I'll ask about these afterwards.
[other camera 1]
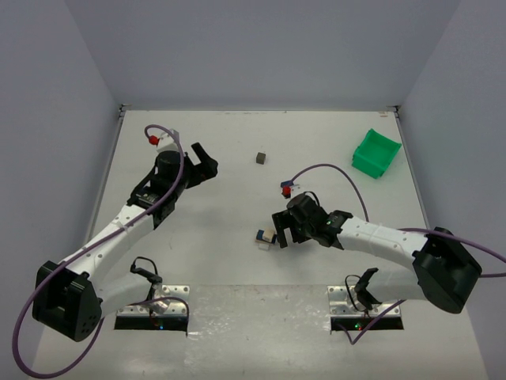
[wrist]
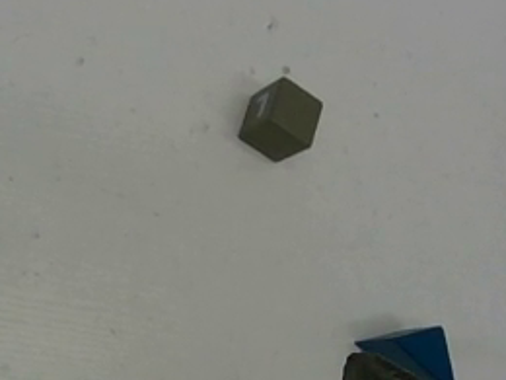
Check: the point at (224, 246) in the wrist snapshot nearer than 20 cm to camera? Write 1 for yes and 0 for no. 0
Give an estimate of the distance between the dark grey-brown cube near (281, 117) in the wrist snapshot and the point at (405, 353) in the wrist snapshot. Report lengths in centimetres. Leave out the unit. 14.7
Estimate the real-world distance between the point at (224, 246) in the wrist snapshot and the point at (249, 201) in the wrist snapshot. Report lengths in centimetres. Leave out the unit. 3.2
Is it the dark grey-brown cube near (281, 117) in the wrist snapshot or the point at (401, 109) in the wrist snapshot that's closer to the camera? dark grey-brown cube near (281, 117) in the wrist snapshot
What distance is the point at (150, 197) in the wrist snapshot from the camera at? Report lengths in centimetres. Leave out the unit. 38.0
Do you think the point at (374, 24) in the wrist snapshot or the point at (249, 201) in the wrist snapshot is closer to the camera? point at (249, 201) in the wrist snapshot
